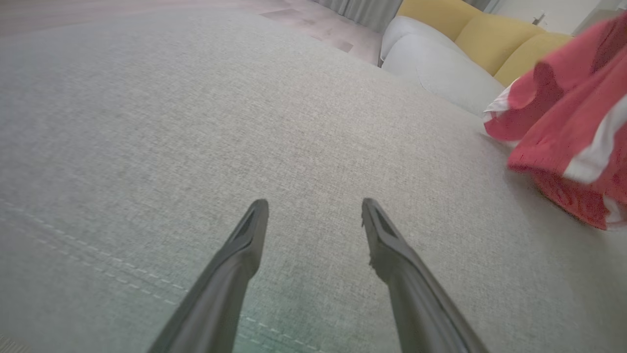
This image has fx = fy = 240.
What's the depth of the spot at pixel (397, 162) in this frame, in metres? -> 0.204
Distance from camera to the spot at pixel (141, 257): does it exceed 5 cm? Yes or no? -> yes
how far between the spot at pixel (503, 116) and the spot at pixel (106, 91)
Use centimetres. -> 38.0
